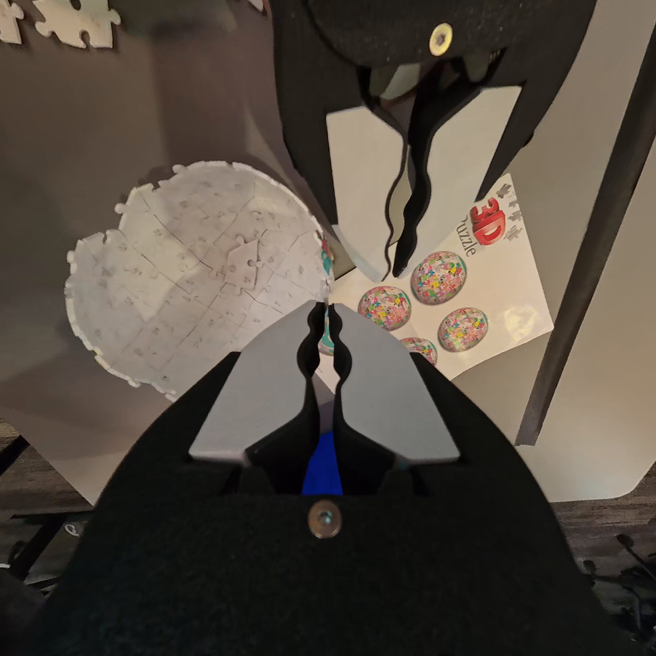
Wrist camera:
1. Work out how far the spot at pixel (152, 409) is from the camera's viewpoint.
About 30.2 centimetres
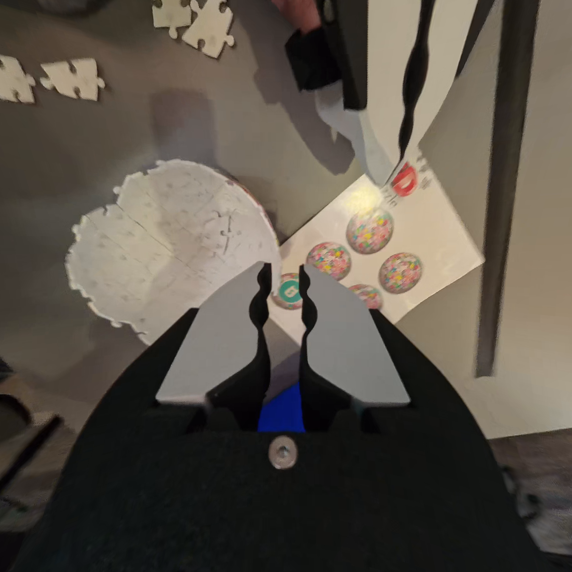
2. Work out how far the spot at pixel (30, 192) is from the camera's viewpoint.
About 22.0 centimetres
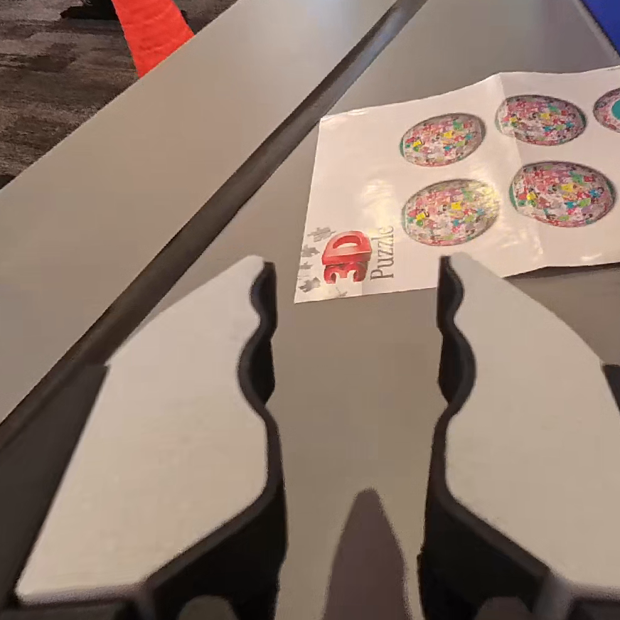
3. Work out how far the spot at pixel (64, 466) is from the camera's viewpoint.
About 7.9 centimetres
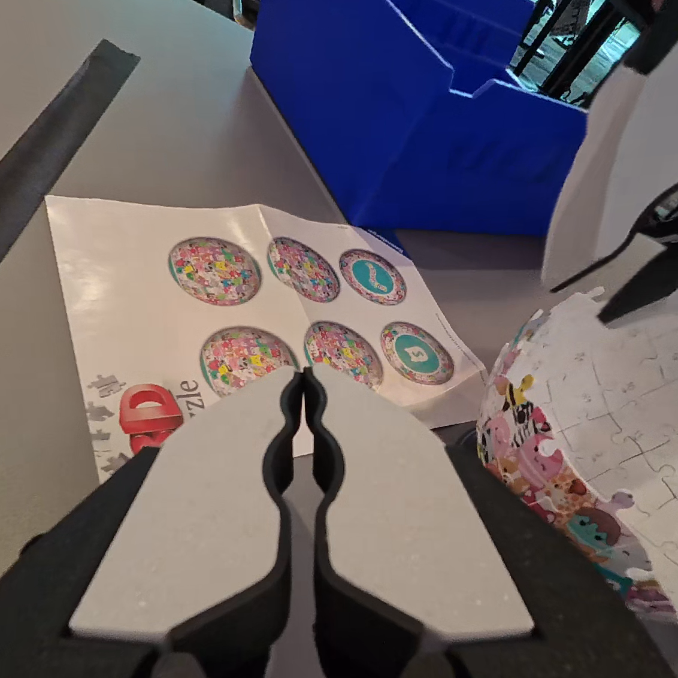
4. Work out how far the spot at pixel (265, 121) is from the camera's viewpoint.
About 36.1 centimetres
